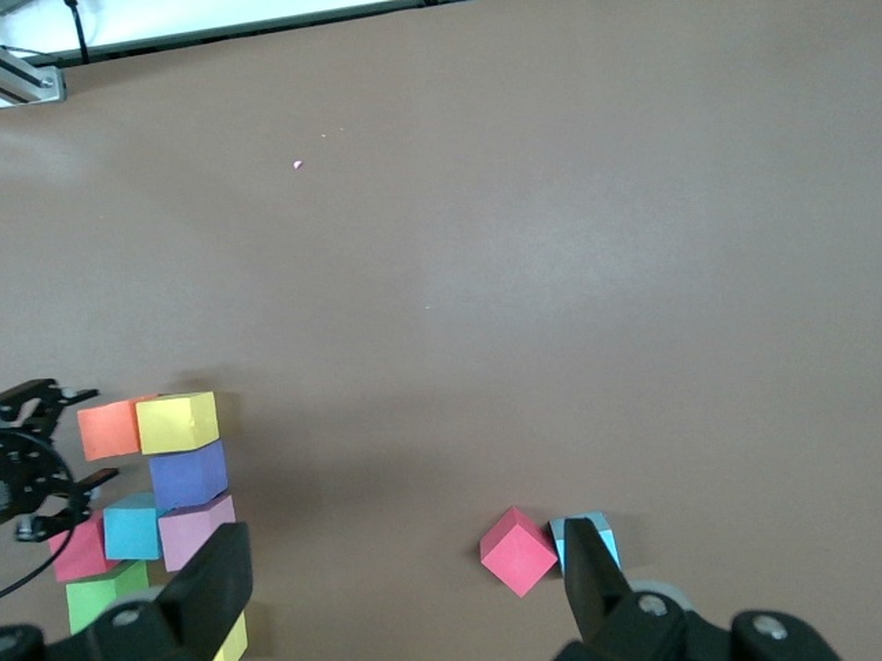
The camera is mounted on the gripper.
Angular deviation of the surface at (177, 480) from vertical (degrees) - 89 degrees
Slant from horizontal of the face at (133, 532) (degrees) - 2 degrees
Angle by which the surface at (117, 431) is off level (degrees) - 3 degrees
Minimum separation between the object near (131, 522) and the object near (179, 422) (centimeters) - 6.1 cm
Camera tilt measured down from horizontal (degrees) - 86 degrees
